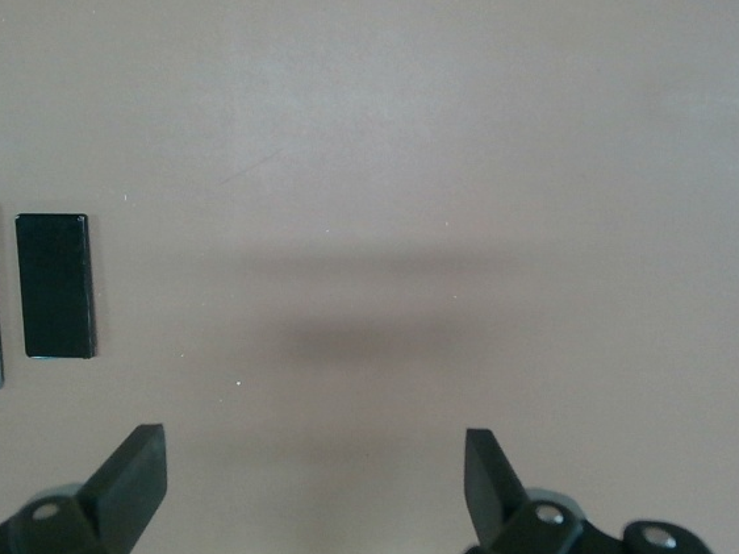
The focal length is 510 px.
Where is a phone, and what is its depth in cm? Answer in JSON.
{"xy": [54, 251], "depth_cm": 53.5}
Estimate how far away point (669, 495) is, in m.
0.59
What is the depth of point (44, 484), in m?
0.58
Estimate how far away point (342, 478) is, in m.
0.59
